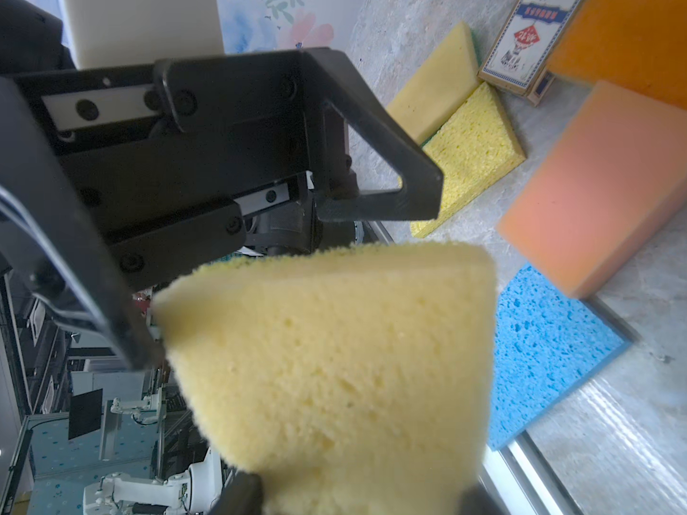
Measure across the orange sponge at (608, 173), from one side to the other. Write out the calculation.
Real size: about 7.5 cm
Edges: (564, 131), (662, 224)
Size in the image = sqrt((662 - 564)^2 + (224 - 131)^2) = 135 px
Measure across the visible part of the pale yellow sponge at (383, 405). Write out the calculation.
Real size: about 6.5 cm
Edges: (192, 409), (488, 403)
Size in the image = sqrt((488 - 192)^2 + (409 - 403)^2) = 296 px
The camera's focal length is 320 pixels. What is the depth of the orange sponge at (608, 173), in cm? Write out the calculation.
Depth = focal length * real size / size in the image = 320 * 7.5 / 135 = 17.8 cm
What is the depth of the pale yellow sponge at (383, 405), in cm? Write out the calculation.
Depth = focal length * real size / size in the image = 320 * 6.5 / 296 = 7.0 cm
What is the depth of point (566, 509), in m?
0.212
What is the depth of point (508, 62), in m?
0.253
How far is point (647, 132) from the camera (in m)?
0.170
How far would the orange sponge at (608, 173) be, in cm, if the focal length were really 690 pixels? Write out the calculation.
Depth = focal length * real size / size in the image = 690 * 7.5 / 135 = 38.3 cm
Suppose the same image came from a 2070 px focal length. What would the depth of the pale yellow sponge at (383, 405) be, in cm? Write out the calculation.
Depth = focal length * real size / size in the image = 2070 * 6.5 / 296 = 45.5 cm
